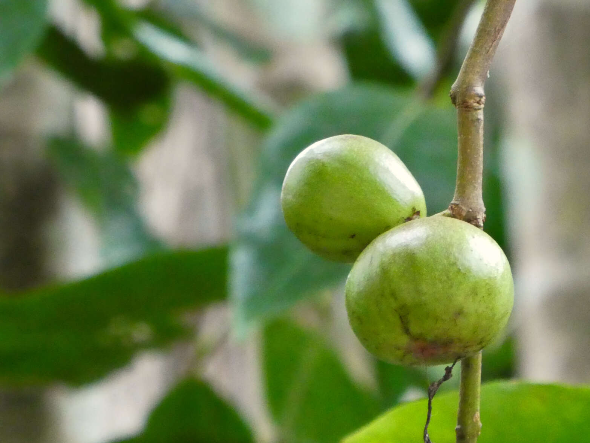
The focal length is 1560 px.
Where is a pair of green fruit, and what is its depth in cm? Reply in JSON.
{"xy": [396, 254], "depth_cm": 21.4}
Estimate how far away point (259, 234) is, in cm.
37.2
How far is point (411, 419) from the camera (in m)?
0.277
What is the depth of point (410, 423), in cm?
27.7
